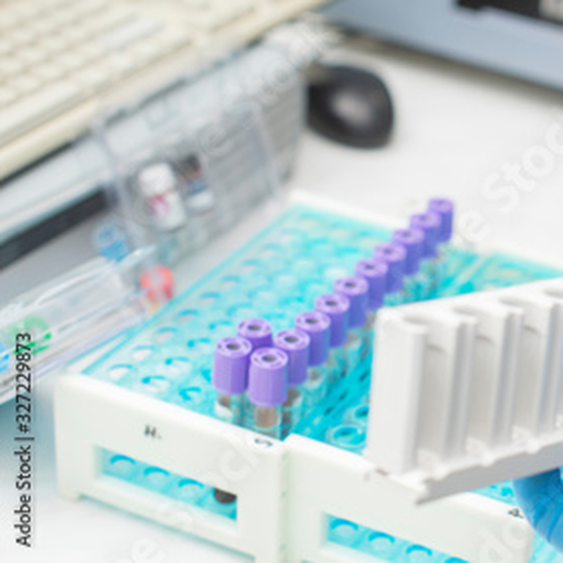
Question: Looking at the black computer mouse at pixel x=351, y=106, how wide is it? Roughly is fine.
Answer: Around 6cm across.

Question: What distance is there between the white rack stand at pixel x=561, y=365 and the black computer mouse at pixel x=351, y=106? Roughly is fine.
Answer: I get 46cm.

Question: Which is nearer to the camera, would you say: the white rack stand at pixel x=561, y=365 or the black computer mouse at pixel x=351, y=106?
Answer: I'd say the white rack stand.

